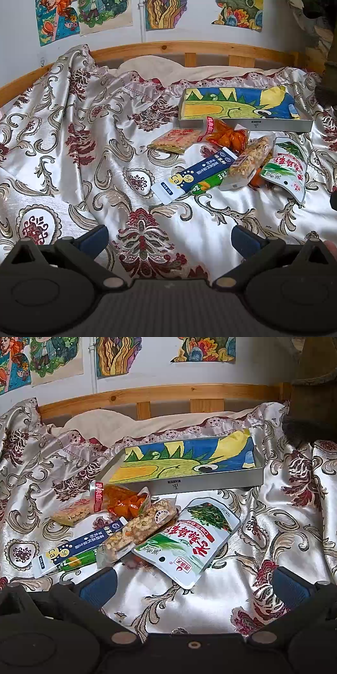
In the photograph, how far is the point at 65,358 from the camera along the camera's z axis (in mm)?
761

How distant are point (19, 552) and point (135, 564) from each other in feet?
0.696

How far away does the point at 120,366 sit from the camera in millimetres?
781

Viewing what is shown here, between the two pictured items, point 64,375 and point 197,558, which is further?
point 64,375

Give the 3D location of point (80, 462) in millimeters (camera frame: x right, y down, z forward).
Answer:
(-265, -128, 680)

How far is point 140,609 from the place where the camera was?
0.822 feet

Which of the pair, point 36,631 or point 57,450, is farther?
point 57,450

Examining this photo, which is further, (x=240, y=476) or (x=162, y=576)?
(x=240, y=476)

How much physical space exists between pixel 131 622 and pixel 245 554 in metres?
0.164

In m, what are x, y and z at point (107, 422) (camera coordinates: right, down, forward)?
(-0.214, -0.284, 0.778)

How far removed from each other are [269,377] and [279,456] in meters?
0.463

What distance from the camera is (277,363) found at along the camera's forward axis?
71.8 cm

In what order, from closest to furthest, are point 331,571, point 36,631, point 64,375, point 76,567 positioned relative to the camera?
point 36,631 → point 331,571 → point 76,567 → point 64,375

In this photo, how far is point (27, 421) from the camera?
688 mm

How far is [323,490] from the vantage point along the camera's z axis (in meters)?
0.309

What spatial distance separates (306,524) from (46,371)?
1.039 meters

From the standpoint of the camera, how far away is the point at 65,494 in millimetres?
537

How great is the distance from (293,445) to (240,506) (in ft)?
0.680

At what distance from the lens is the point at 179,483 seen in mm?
439

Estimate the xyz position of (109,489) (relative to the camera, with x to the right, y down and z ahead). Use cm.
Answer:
(-9.9, -2.7, 39.6)

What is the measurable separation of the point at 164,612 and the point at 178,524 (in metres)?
0.127

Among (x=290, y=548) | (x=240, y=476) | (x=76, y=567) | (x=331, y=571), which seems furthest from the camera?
(x=240, y=476)

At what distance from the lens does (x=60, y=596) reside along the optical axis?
2.88 inches
